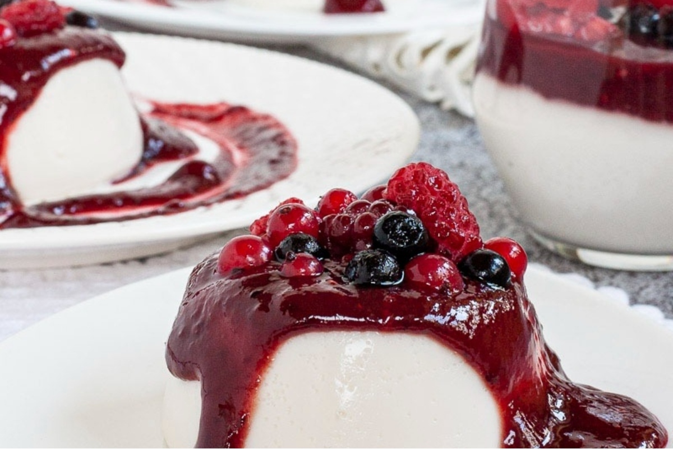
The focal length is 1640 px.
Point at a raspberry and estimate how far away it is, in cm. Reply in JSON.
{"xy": [437, 208], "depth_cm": 28.2}
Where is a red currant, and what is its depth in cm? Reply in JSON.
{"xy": [433, 273], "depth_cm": 27.1}
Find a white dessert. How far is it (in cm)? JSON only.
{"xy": [74, 135], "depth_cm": 42.9}
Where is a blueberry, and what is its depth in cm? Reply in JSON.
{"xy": [374, 269], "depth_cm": 26.9}
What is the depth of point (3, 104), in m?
0.412
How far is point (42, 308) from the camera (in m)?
0.349
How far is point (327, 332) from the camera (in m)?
0.270
